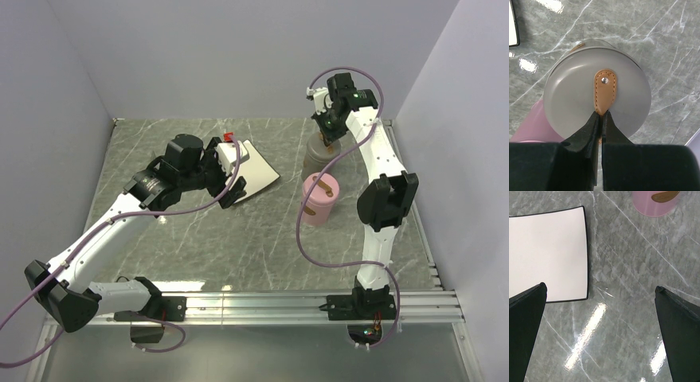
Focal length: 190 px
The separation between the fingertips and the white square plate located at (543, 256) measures 32.8 centimetres.
